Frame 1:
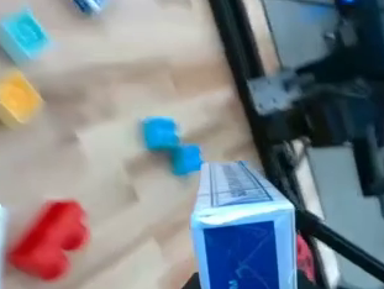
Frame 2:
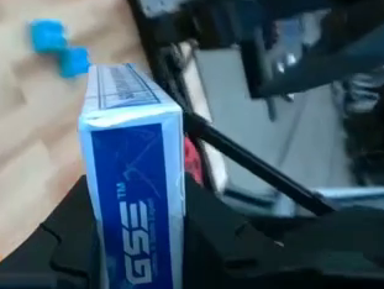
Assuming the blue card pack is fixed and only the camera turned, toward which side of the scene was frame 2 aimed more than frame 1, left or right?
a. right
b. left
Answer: a. right
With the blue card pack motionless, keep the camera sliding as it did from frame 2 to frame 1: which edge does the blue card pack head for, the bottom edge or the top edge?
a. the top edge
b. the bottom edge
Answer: b. the bottom edge
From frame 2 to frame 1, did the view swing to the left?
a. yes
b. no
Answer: a. yes
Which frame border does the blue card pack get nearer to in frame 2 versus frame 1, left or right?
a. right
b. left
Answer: b. left
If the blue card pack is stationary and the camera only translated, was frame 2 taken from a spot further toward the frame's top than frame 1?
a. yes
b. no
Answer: b. no
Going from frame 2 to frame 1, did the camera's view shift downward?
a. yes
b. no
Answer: b. no
